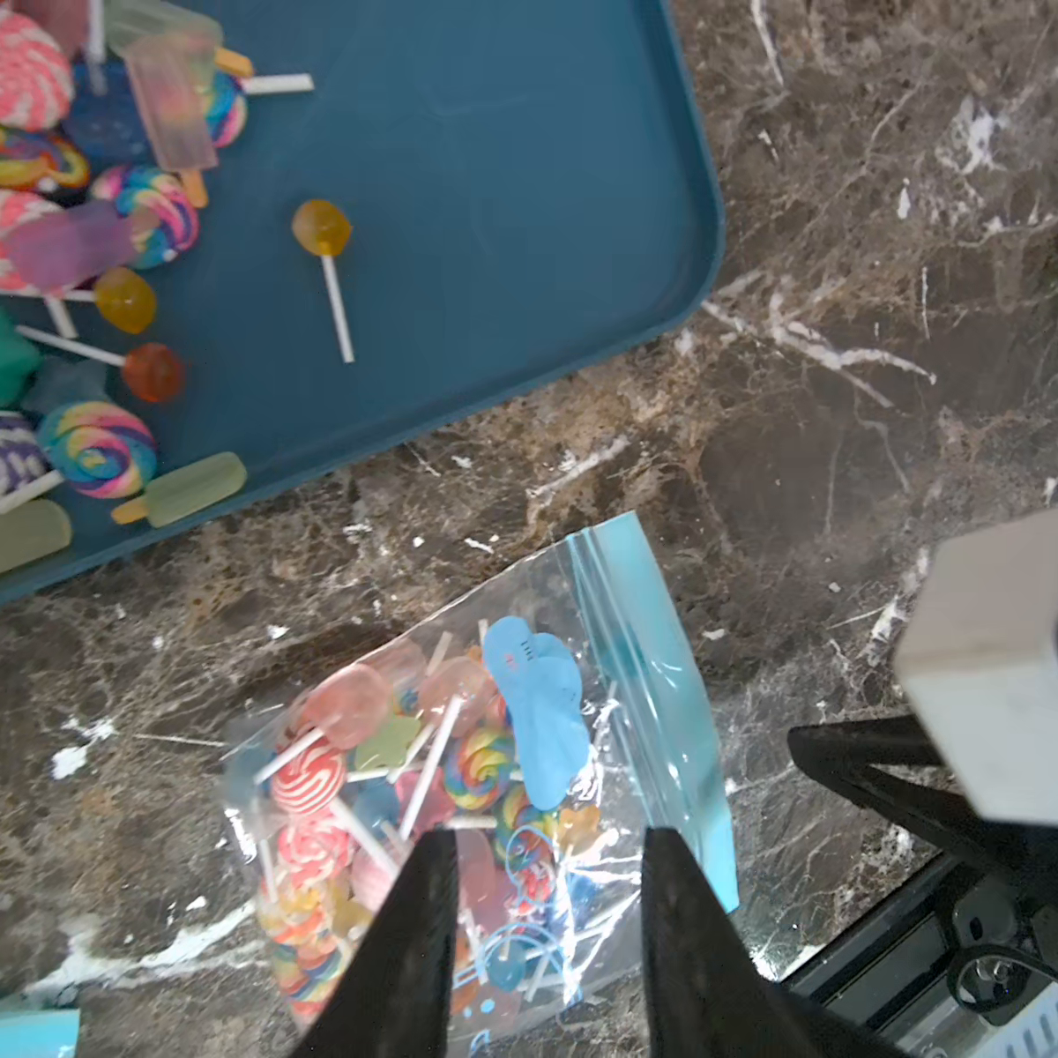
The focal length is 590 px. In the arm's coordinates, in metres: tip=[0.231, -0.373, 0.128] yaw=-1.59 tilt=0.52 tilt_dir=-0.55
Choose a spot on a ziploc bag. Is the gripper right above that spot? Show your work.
Ziploc bag: pixel (547, 685)
Spot straight below the gripper: (465, 694)
Error right in the image ≈ 0.024 m
Error up in the image ≈ 0.002 m
Image right, in the arm's axes = (cos(yaw), sin(yaw)) = (cos(-1.59), sin(-1.59)) = (-0.019, -1.000)
Image up, in the arm's axes = (-sin(yaw), cos(yaw)) = (1.000, -0.019)
Move = error right × image right + error up × image up = 0.024 × (-0.019, -1.000) + 0.002 × (1.000, -0.019) = (0.002, -0.024) m
New position = tip + move = (0.231, -0.373) + (0.002, -0.024) = (0.233, -0.397) m
Distance to move = √(0.002² + (-0.024)²) = 0.024 m
Lined up (within 0.02 m)? 0.024 ≥ 0.02, so no
